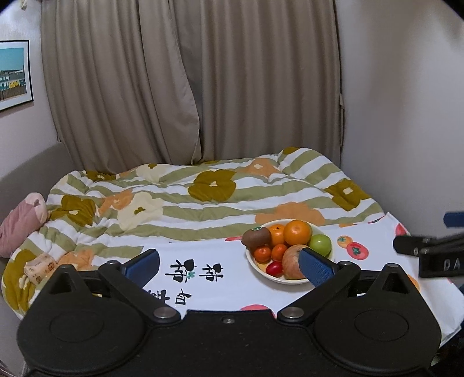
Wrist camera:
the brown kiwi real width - 42 millimetres
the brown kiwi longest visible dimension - 65 millimetres
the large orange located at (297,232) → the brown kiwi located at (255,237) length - 90 millimetres
